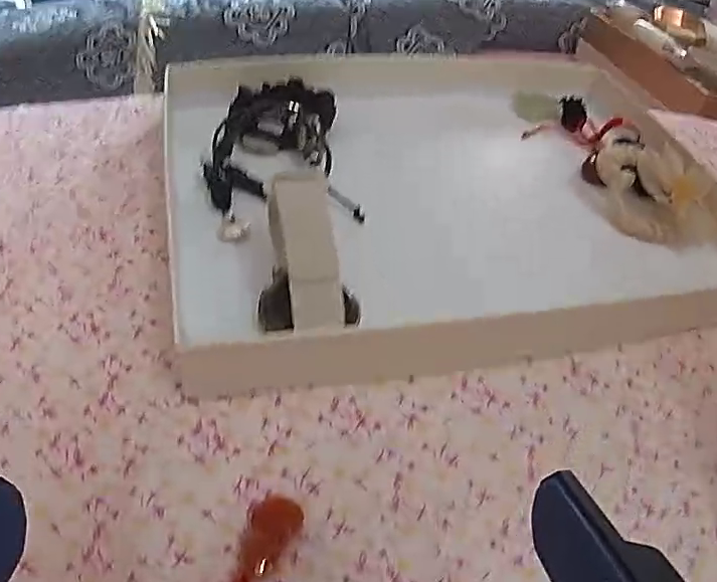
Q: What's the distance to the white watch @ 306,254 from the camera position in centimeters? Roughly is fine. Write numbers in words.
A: Twenty-five centimetres.
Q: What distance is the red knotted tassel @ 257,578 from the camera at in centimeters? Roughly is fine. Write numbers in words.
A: Nineteen centimetres.
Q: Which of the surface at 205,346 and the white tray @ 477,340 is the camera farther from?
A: The white tray @ 477,340.
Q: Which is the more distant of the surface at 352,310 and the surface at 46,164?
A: The surface at 46,164.
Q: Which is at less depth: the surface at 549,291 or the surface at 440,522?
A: The surface at 440,522.
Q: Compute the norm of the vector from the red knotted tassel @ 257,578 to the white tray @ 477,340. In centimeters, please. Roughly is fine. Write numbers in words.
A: Twelve centimetres.
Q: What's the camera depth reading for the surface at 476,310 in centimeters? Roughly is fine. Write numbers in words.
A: Twenty-nine centimetres.
